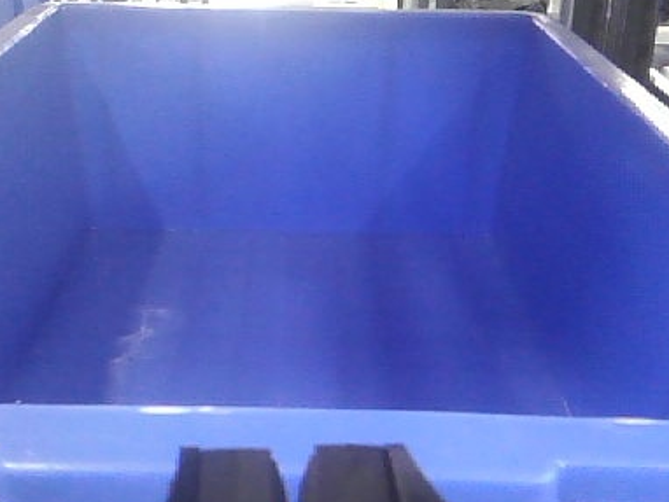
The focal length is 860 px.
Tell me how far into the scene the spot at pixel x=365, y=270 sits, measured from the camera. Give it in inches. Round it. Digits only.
24
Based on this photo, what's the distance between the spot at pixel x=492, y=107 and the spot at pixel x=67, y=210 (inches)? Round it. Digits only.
12
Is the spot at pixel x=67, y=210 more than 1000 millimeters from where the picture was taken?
nope
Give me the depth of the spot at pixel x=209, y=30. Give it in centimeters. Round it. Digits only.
60
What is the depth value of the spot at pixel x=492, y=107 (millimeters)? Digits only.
621
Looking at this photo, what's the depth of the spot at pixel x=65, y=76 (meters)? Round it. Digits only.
0.58
